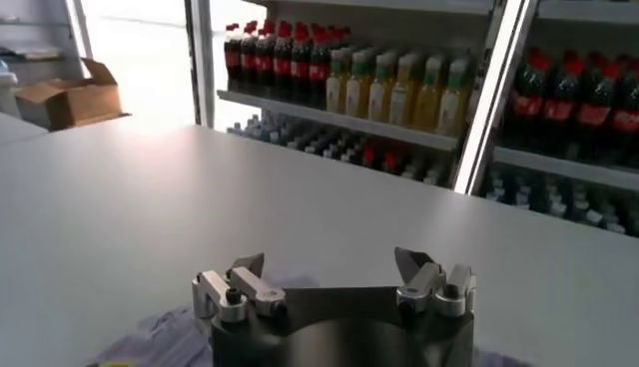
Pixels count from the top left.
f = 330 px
Question: How far is the shirt at (159, 338) from where the picture was taken, in cm? A rough figure will do. Write numbers in words.
Answer: twenty-six centimetres

Question: is the spot at pixel (62, 94) closer than 100 centimetres to the camera
Yes or no?
Answer: no

Question: Is the spot at pixel (53, 16) nearer than 130 centimetres to the camera or not? Yes or no?
Answer: no

Question: What's the range from the camera to the spot at pixel (409, 125), in cm? A rough figure will do. Write numbers in words.
Answer: one hundred one centimetres

